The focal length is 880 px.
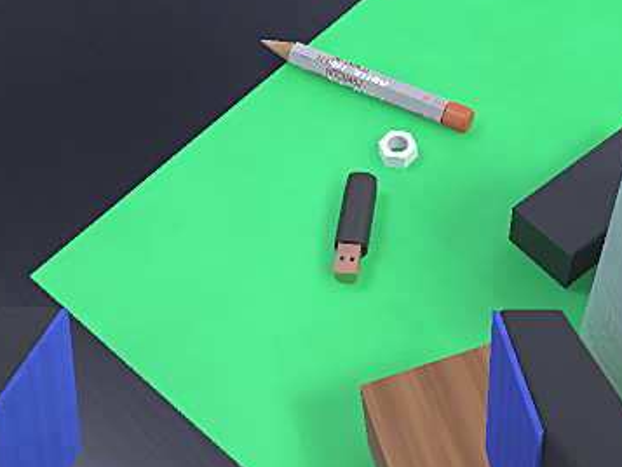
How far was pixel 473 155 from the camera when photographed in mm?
335

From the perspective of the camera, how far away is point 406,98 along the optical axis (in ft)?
1.126

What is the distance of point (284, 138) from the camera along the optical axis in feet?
1.147

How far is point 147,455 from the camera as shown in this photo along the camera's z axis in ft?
0.926

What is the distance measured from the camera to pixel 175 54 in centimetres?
38.7

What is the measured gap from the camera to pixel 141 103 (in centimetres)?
37.1

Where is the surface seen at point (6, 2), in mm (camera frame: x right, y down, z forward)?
(-146, -111, 420)

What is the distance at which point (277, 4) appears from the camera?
0.399 metres

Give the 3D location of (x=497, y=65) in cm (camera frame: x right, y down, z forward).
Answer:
(7.8, -7.0, 36.1)

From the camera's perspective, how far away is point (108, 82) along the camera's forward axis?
38.1 centimetres

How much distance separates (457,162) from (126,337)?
13.7 centimetres

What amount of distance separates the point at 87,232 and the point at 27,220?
0.027 meters

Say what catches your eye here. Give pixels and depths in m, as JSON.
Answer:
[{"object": "pencil", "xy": [375, 86], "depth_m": 0.349}, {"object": "nut", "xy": [396, 142], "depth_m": 0.338}, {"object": "box", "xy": [574, 211], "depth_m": 0.290}, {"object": "plug", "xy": [354, 225], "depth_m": 0.308}]
